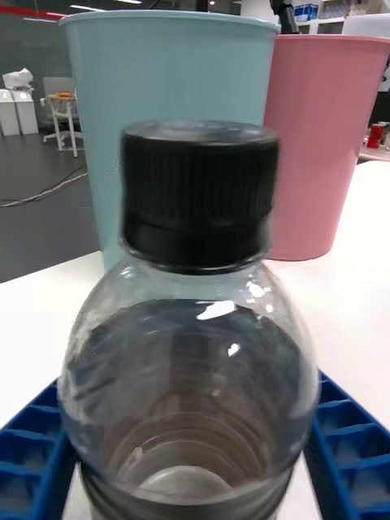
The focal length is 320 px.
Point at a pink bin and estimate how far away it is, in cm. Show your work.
Pixel: (326, 138)
Edge pixels: (303, 260), (333, 35)
Size in the image = √((333 - 303)² + (260 - 35)²) = 227 px
Physical size ≈ 22.2 cm
Distance = focal length × physical size / size in the image = 320 × 22.2 / 227 = 31.3 cm
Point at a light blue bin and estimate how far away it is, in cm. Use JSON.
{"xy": [163, 97], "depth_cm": 19.9}
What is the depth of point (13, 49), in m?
5.291
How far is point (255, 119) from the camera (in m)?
0.235
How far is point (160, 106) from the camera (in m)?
0.202
